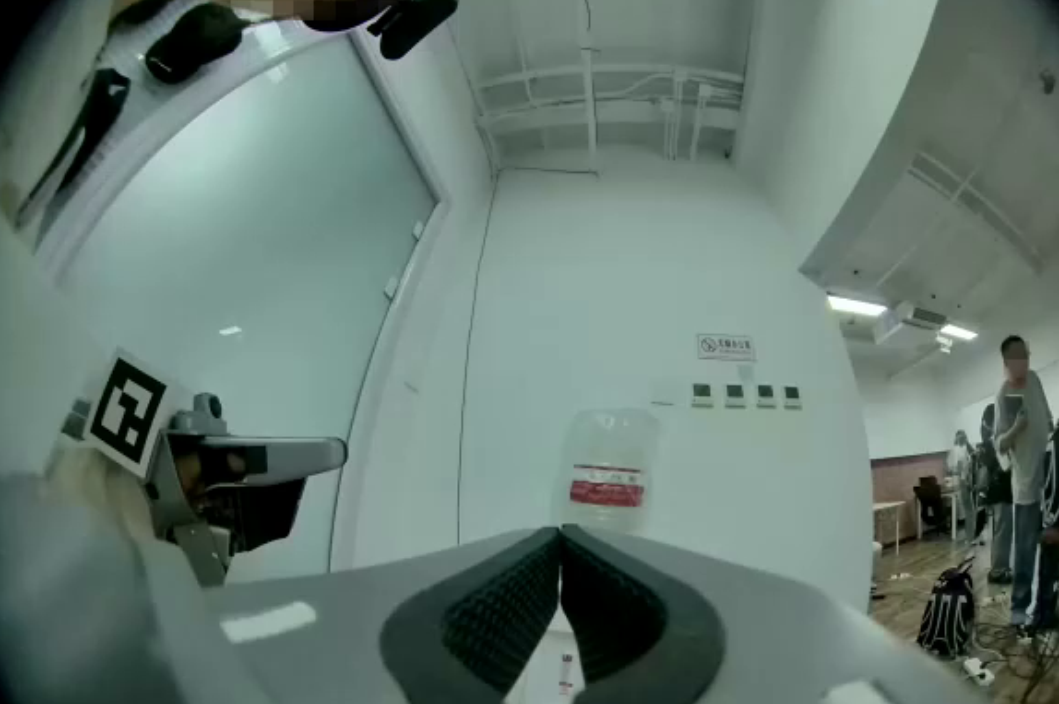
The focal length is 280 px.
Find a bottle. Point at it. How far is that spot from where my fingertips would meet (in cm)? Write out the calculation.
Where the fingertips would meet: pixel (542, 517), depth: about 10.7 cm
Bottle: pixel (611, 461), depth: about 72.7 cm
Forward = object depth - fingertip depth = 72.7 - 10.7 = 62.0 cm
Right of the fingertips: about 14.5 cm
Down from the fingertips: about 14.9 cm
Total distance = sqrt(forward^2 + right^2 + down^2) = sqrt(62.0^2 + 14.5^2 + 14.9^2) = 65.4 cm
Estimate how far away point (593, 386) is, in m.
1.08
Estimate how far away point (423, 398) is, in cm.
114.1
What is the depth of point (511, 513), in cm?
94.4
